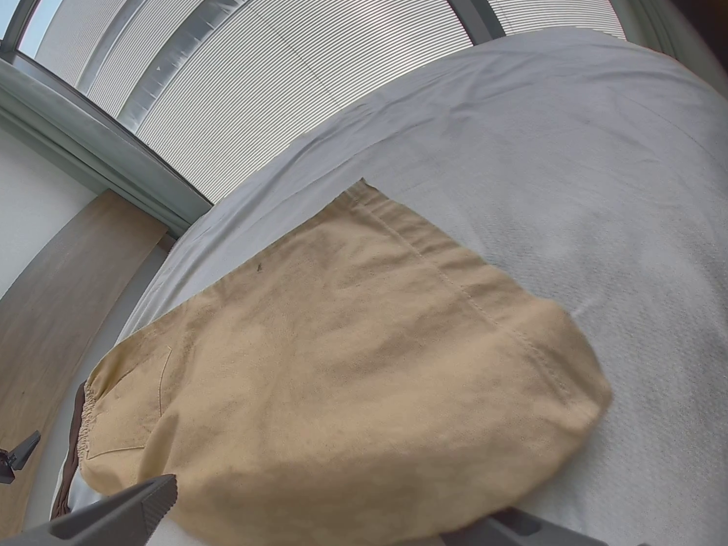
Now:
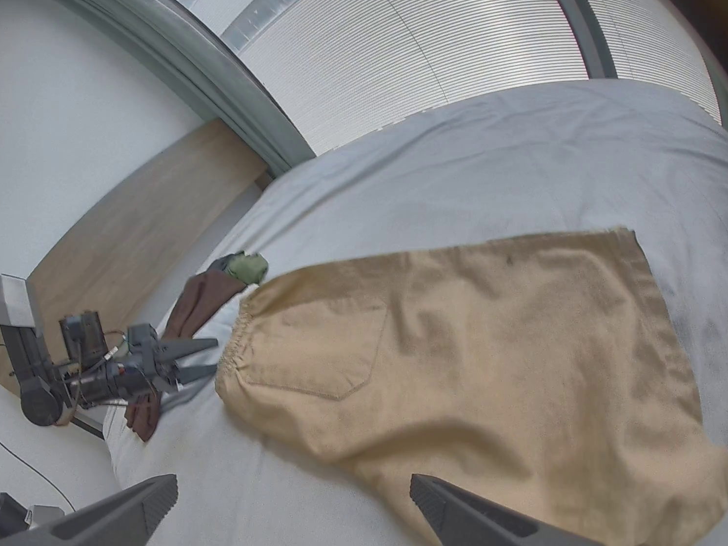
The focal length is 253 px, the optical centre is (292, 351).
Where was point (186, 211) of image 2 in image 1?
[85, 298]
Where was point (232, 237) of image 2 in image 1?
[135, 315]
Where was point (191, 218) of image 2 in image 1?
[92, 304]
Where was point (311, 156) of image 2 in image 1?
[207, 209]
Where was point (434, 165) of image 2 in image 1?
[296, 193]
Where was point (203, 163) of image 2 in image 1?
[97, 241]
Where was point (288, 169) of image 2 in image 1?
[187, 227]
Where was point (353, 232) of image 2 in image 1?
hidden
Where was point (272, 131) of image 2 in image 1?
[162, 192]
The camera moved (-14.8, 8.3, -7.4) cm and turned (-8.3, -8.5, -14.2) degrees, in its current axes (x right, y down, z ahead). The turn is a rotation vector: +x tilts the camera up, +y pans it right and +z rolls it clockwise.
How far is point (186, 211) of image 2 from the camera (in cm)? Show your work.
Match in image 1: (85, 298)
Lens distortion: too large to triangulate
Depth: about 93.6 cm
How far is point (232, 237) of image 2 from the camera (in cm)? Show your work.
Match in image 1: (135, 315)
Lens distortion: too large to triangulate
Depth: about 92.0 cm
